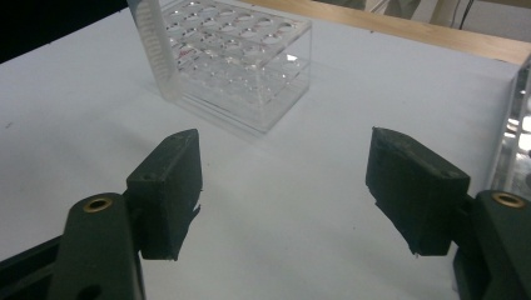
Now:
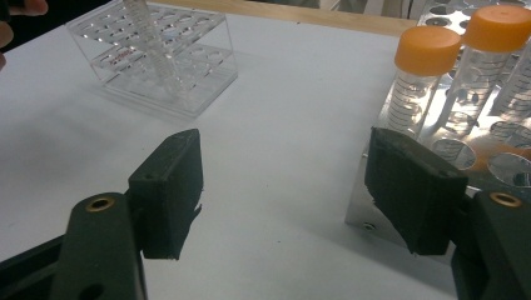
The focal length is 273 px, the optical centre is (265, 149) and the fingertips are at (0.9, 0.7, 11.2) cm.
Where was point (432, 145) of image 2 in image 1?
out of view
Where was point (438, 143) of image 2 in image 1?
out of view
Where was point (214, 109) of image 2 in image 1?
[285, 125]
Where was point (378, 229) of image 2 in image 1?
out of view
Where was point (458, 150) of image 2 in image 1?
out of view
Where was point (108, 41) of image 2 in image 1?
[180, 42]
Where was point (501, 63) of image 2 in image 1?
out of view
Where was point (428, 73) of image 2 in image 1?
out of view
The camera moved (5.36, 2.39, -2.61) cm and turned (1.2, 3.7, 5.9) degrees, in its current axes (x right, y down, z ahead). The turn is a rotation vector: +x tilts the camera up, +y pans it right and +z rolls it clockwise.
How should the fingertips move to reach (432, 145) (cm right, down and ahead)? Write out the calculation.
Match in image 1: out of view, so can't triangulate
Depth by eye ≈ 13.4 cm
Right of the camera = (x - centre x) × depth / focal length = (432 - 265) × 13.4 / 273 = 8.2 cm
Down from the camera = (y - centre y) × depth / focal length = (145 - 149) × 13.4 / 273 = -0.2 cm
From the fingertips = (right, down, depth) - fingertips = (8.2, -0.2, 13.4) - (0.9, 0.7, 11.2) = (7.3, -0.9, 2.2) cm
Would the fingertips close on that exact spot? no
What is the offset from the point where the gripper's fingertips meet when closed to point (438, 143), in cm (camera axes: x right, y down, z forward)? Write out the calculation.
Match in image 1: out of view, so can't triangulate
Depth by eye ≈ 13.4 cm
Right of the camera = (x - centre x) × depth / focal length = (438 - 265) × 13.4 / 273 = 8.5 cm
Down from the camera = (y - centre y) × depth / focal length = (143 - 149) × 13.4 / 273 = -0.3 cm
From the fingertips = (right, down, depth) - fingertips = (8.5, -0.3, 13.4) - (0.9, 0.7, 11.2) = (7.6, -1.0, 2.2) cm
Would the fingertips close on that exact spot? no
